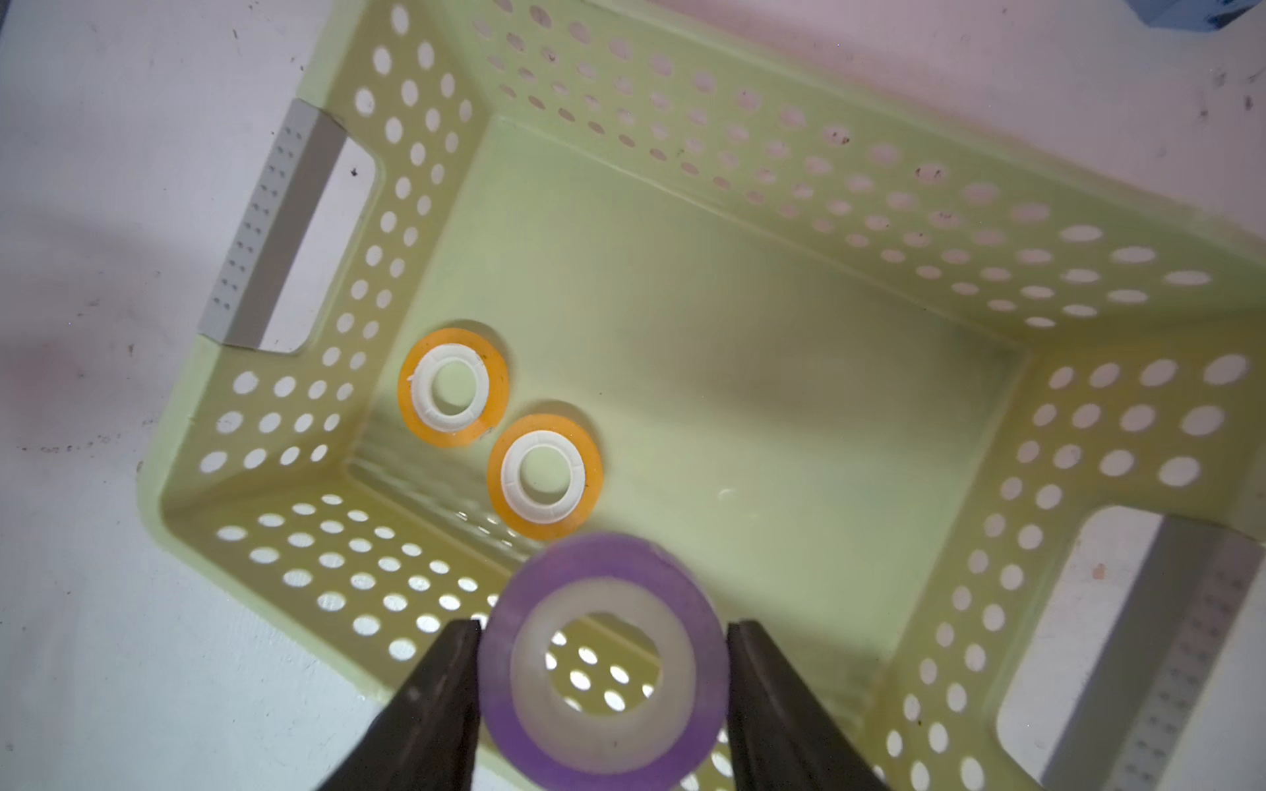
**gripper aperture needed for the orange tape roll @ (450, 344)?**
Roughly 56 mm.

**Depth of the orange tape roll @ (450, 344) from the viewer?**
Roughly 221 mm.

